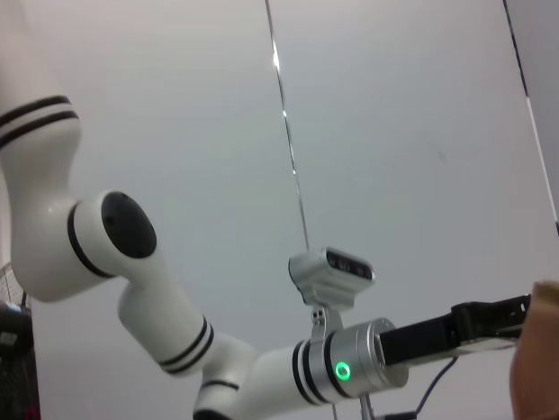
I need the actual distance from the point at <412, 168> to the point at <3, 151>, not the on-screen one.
Approximately 61.5 centimeters.

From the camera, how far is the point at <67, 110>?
Approximately 46.3 centimeters.

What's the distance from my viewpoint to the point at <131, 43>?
Approximately 85.1 centimeters.

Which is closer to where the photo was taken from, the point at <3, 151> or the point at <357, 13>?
The point at <3, 151>.

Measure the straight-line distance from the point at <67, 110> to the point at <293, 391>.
Approximately 32.5 centimeters.

